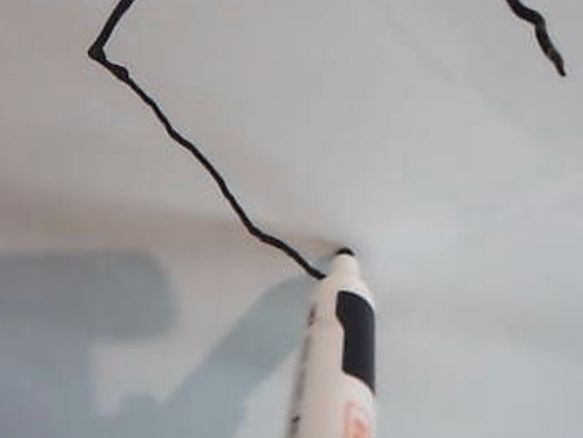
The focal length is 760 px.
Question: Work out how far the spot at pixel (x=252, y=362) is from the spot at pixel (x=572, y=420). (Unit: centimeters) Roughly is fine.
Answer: 9

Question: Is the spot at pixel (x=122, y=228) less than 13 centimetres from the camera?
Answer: No.

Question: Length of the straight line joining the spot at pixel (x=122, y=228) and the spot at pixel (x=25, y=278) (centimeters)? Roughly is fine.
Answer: 5

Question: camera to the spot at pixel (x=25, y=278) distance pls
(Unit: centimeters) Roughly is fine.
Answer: 25

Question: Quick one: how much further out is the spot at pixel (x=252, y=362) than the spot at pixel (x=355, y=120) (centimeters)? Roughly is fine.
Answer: 4

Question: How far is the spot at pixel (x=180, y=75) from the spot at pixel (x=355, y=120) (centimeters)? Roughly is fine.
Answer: 5

